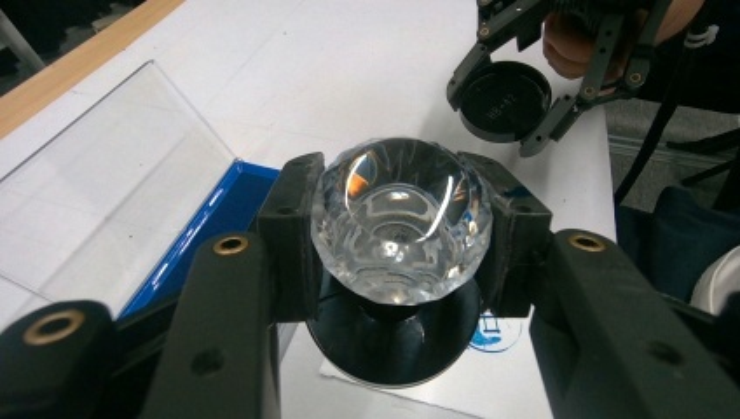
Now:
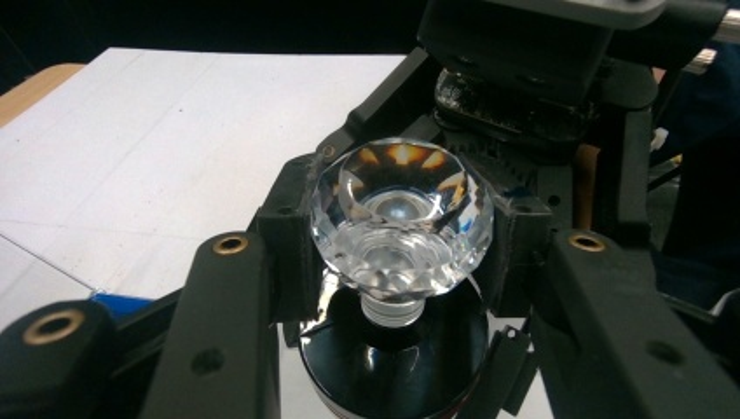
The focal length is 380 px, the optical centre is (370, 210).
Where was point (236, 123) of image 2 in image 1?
[333, 47]
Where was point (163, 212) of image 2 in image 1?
[276, 112]
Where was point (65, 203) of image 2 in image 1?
[198, 98]
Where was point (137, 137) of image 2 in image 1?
[249, 52]
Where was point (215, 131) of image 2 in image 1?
[315, 53]
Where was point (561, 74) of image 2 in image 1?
out of view
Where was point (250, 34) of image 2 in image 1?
out of view
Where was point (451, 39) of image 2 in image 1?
out of view
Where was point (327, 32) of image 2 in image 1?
out of view
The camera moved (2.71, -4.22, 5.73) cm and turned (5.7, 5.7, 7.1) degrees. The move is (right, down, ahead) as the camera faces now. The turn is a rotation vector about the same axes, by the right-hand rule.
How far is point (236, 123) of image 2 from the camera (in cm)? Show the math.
In image 1: (333, 47)
Lens distortion: small
With the camera's turn undone = (333, 47) rotated by (-5.7, -5.7, -7.1) degrees = (279, 96)
Shift in x = 279 - 236 = 43 px
Pixels from centre = 279 - 370 = -91 px
Depth = (focal length × move right - pixels from centre × move ahead) / shift = (380 × 2.71 - (-91) × 5.73) / 43 = (1029.8 - (-521.43)) / 43 = 1551.23 / 43 = 36.1 cm
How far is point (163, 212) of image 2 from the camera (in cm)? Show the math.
In image 1: (276, 112)
Lens distortion: small
With the camera's turn undone = (276, 112) rotated by (-5.7, -5.7, -7.1) degrees = (228, 164)
Shift in x = 228 - 163 = 65 px
Pixels from centre = 228 - 370 = -142 px
Depth = (focal length × move right - pixels from centre × move ahead) / shift = (380 × 2.71 - (-142) × 5.73) / 65 = (1029.8 - (-813.66)) / 65 = 1843.46 / 65 = 28.4 cm
